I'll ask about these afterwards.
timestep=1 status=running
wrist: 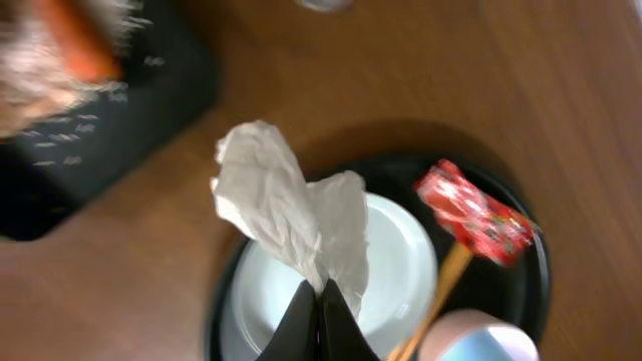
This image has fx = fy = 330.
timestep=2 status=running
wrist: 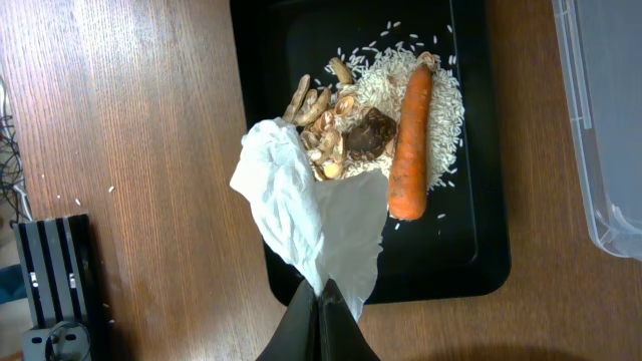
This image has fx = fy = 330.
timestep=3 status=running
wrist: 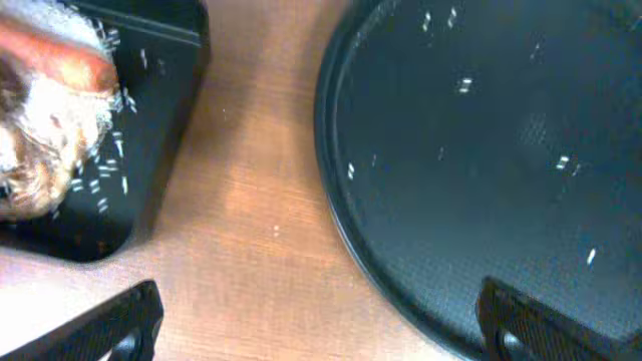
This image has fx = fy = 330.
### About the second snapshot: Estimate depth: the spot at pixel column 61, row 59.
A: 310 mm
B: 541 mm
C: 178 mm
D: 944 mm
A

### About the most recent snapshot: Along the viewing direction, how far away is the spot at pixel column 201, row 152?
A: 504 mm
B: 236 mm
B

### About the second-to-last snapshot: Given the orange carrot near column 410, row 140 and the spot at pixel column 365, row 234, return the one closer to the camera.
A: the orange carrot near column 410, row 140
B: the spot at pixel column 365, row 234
B

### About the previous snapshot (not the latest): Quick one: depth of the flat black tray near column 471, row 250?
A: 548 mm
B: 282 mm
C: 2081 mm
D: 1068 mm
B

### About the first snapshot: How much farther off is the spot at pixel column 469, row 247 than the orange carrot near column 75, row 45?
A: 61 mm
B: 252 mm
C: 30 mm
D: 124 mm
D

